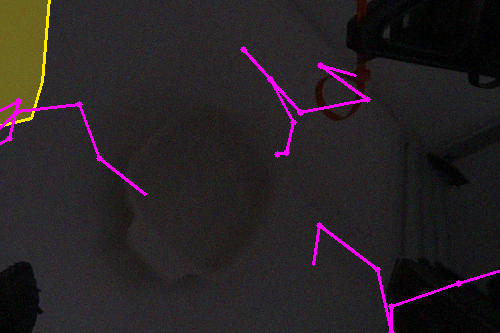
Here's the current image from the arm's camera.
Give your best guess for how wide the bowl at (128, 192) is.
The true width of the bowl at (128, 192) is 143 millimeters.
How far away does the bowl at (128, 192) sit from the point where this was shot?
The bowl at (128, 192) sits 298 millimeters from the camera.
